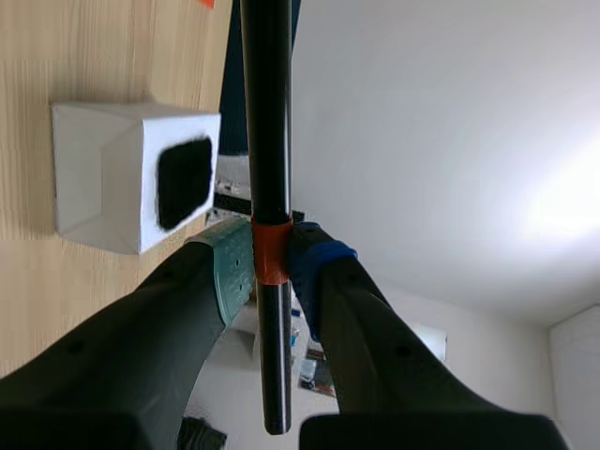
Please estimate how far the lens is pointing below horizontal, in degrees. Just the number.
7

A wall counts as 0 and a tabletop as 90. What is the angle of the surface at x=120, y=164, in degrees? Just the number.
0

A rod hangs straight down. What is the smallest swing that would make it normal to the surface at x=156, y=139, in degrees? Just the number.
4

